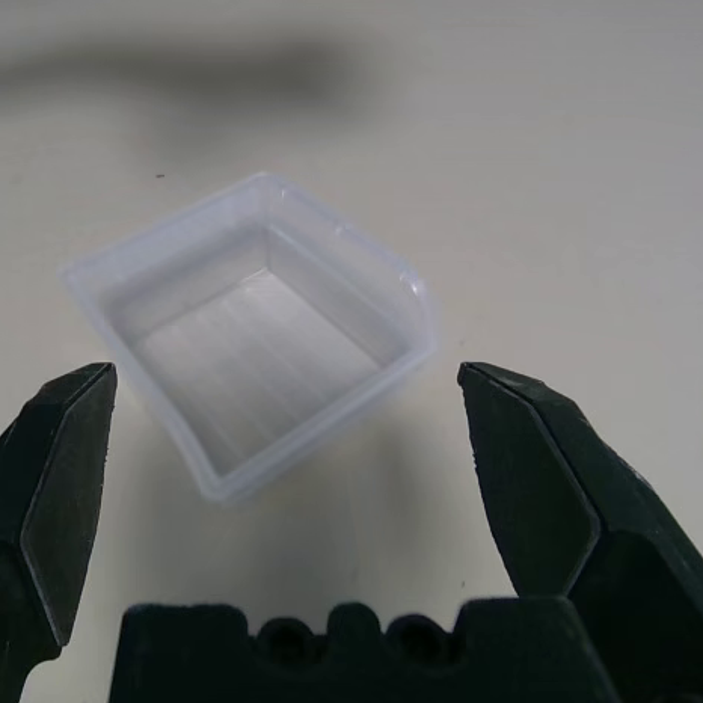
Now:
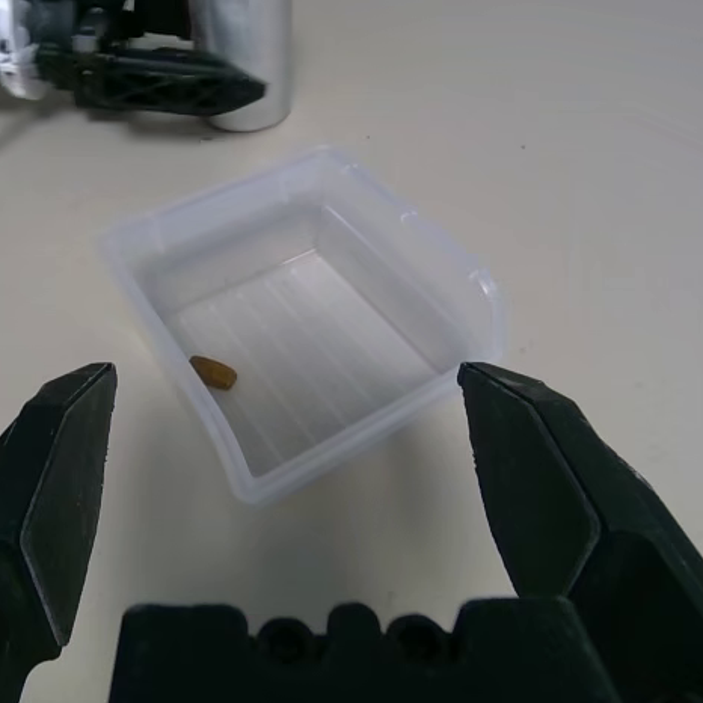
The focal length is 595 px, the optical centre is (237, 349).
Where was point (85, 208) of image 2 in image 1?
[48, 248]
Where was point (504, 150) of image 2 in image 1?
[432, 161]
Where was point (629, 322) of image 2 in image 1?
[553, 307]
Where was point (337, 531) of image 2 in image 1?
[302, 520]
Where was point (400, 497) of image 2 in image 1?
[358, 483]
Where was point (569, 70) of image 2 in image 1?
[487, 84]
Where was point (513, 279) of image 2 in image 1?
[447, 279]
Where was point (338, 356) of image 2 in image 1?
[293, 363]
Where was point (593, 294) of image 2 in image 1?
[519, 286]
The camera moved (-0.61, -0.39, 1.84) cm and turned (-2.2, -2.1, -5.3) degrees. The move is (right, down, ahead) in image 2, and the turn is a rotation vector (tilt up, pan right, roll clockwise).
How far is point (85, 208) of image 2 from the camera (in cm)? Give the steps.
Match in image 1: (48, 248)
Lens distortion: small
Corrected for the turn = (48, 248) rotated by (2.2, 2.1, 5.3) degrees = (81, 210)
Shift in x = 81 - 85 = -4 px, too small to triangulate
Depth ≈ 27.1 cm
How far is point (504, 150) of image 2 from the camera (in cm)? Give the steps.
Match in image 1: (432, 161)
Lens distortion: small
Corrected for the turn = (432, 161) rotated by (2.2, 2.1, 5.3) degrees = (477, 153)
Shift in x = 477 - 504 = -27 px
Pixels from centre = 477 - 237 = 240 px
Depth = (focal length * move right - pixels from centre * move ahead) / shift = (595 * (-0.61) - 240 * 1.84) / (-27) = (-362.95 - 441.6) / (-27) = -804.55 / (-27) = 29.8 cm
